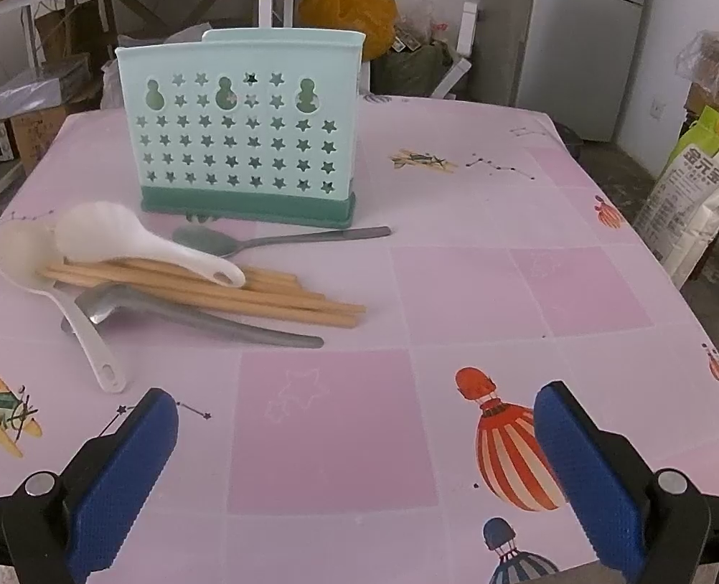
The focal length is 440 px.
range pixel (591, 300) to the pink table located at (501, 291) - 70 millimetres.
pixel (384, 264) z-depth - 304 millimetres.
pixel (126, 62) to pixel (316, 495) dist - 298 millimetres.
